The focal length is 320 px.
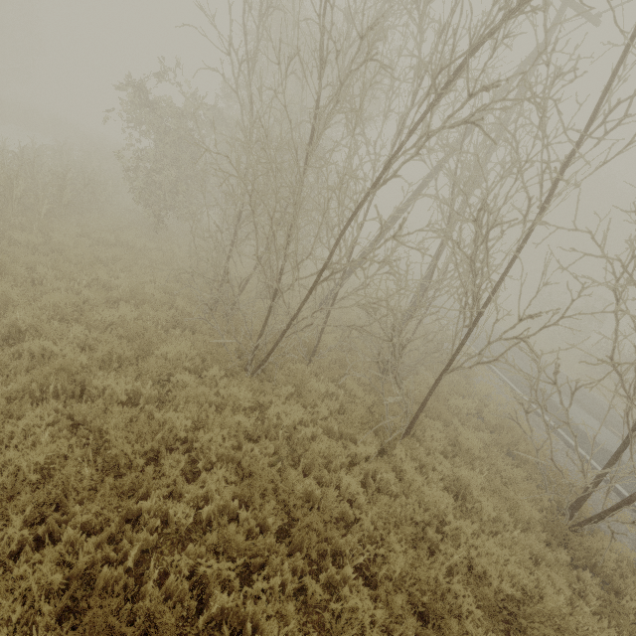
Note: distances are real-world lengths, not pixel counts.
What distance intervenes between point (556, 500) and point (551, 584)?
9.06 feet

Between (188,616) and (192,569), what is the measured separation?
403 millimetres

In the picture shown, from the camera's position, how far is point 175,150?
1363 centimetres

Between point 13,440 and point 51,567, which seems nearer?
point 51,567

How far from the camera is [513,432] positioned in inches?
350

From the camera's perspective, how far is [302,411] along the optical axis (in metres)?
6.55

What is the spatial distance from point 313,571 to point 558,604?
12.7ft

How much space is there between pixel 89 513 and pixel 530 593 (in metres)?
6.24

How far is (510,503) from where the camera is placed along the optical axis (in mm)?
6465

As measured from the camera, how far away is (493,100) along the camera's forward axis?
4.57 m

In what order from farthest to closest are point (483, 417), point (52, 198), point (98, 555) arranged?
point (52, 198) > point (483, 417) > point (98, 555)

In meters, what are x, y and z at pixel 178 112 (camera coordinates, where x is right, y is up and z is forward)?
(-5.39, 7.93, 12.28)

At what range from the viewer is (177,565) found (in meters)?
3.83

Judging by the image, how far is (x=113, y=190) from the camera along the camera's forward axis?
49.7 feet

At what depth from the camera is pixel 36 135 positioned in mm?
27297

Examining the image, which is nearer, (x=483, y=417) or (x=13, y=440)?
(x=13, y=440)

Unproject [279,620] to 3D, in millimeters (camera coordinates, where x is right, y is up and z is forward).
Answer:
(-422, -3334, 3504)

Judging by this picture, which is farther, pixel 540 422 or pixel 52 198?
pixel 52 198

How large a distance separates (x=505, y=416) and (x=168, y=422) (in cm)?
729

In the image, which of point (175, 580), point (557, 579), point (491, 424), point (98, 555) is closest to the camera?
point (98, 555)

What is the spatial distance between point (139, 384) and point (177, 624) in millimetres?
3546

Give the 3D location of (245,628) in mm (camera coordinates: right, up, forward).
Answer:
(-775, -3340, 3420)

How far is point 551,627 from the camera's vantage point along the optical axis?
4250mm
